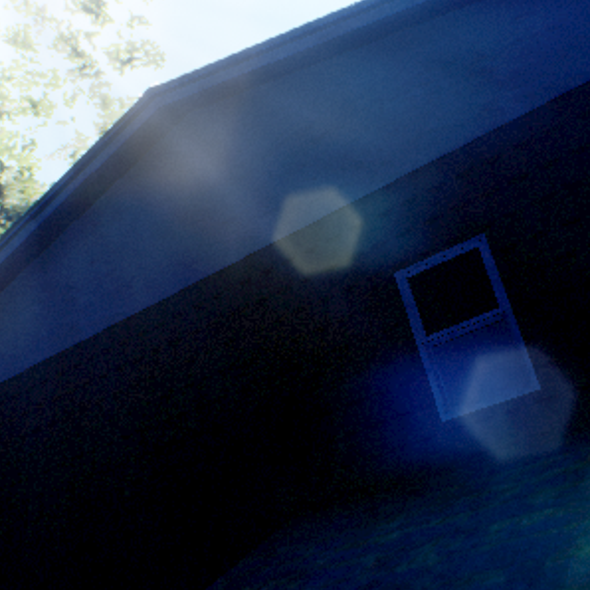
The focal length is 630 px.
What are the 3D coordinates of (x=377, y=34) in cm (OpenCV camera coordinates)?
(91, -278, 675)

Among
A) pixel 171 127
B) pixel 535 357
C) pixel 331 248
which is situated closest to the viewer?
pixel 535 357

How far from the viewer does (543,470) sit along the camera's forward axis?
4.76 m

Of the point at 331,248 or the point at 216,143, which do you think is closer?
the point at 331,248

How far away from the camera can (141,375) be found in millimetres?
8425

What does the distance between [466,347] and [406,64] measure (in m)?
10.8

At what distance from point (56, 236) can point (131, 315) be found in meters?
1.84

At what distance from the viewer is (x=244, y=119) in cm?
784

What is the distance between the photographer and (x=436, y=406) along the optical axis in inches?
241

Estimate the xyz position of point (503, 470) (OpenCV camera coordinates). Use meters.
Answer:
(1.82, 1.52, 5.24)

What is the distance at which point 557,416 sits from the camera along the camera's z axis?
17.8ft

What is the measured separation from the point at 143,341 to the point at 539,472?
535 cm

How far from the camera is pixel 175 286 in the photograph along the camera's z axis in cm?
823

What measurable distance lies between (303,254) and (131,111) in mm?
2776

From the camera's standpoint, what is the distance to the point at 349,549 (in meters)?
5.03

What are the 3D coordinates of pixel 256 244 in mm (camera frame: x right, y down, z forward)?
(-398, -588, 7572)

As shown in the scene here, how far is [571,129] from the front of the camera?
5.58 metres

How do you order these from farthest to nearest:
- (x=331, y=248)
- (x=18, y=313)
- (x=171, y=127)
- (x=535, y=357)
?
1. (x=18, y=313)
2. (x=171, y=127)
3. (x=331, y=248)
4. (x=535, y=357)

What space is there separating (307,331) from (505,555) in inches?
151

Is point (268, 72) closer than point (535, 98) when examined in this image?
No

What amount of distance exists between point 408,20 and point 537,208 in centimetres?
245

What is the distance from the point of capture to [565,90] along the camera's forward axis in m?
5.65

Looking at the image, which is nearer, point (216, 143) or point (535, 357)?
point (535, 357)
